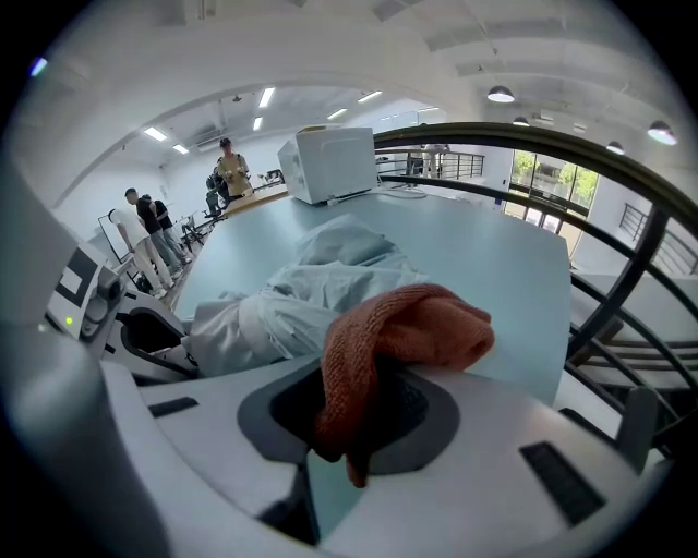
- Camera-to-spot at (468,264) range? Measure in inches.
- ~8.5 in
- Point to a rust-red cloth, then give the depth in inches. It may not be in the frame, in which case answer "null".
- (404,339), 3.2 in
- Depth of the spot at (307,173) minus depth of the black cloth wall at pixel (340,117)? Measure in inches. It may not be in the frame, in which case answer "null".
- null
- the depth at the spot at (452,255)? Measure in inches.
- ~9.4 in
